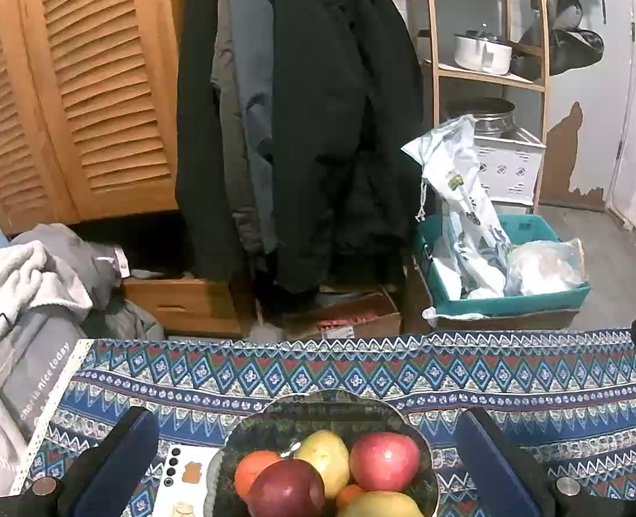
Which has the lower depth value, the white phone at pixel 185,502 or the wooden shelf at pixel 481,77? The white phone, it seems.
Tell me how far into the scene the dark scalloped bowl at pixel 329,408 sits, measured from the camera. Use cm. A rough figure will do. That's 40 cm.
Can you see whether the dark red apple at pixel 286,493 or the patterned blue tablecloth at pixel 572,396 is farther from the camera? That's the patterned blue tablecloth.
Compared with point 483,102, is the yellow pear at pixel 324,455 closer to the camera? yes
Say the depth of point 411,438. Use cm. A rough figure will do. Close to 34 cm.
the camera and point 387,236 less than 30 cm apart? no
